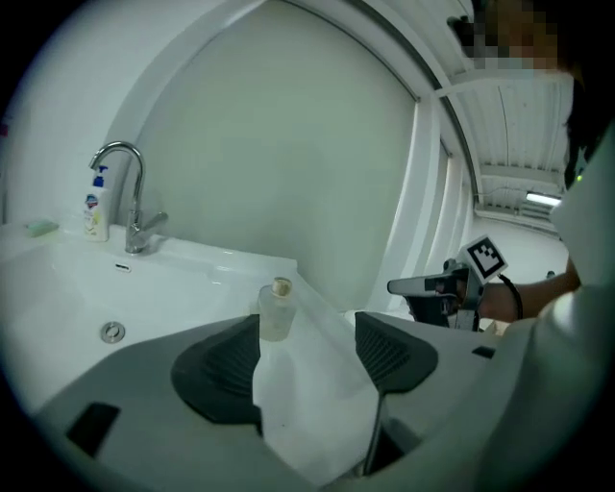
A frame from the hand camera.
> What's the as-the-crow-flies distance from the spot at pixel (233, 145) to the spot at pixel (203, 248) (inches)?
16.3 in
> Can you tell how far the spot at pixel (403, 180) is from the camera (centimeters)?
101.1 cm
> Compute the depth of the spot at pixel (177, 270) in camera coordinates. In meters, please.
0.287 m
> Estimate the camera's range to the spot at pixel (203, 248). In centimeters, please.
38.6 cm
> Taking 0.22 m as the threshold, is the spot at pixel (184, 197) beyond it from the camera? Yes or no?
Yes
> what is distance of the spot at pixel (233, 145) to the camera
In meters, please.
0.471 m
